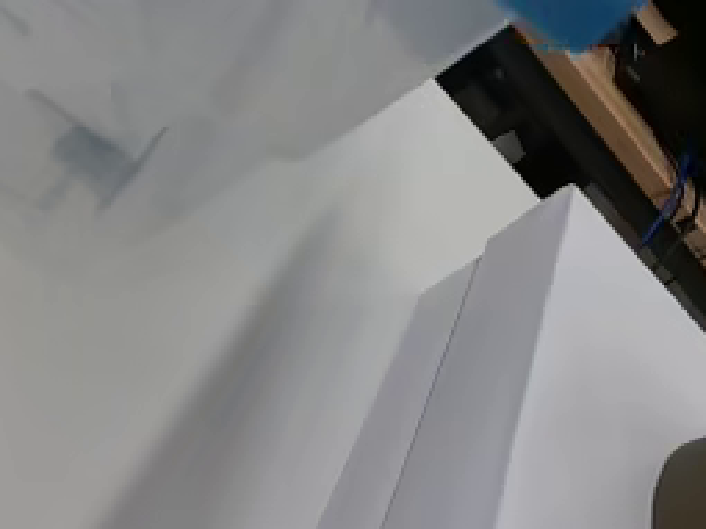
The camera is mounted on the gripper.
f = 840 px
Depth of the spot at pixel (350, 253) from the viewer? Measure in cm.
approximately 40.5 centimetres
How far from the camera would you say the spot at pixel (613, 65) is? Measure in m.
approximately 1.087 metres
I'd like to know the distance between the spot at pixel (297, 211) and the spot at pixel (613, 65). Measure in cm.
approximately 81.6 centimetres
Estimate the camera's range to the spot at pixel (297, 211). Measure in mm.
approximately 393 millimetres
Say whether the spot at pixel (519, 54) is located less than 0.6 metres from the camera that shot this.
no
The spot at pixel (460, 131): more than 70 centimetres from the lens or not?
no
